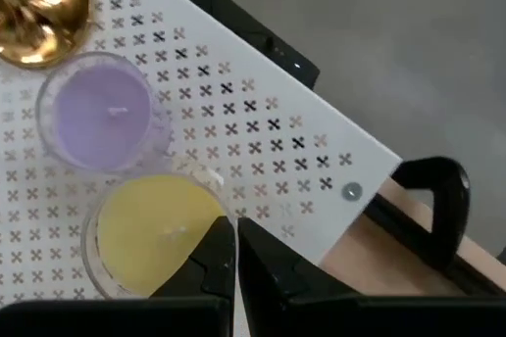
Q1. What's the minimum gripper opening that fits around the purple candle jar? [centimeters] Number only.
A1. 5.3

Q2. the purple candle jar vs the yellow candle, which is further away
A2. purple candle jar

Q3. Report the point-to-point distance between the purple candle jar at pixel (x=103, y=124) and the yellow candle at pixel (x=160, y=212). [centimeters] Number only.
A3. 5.4

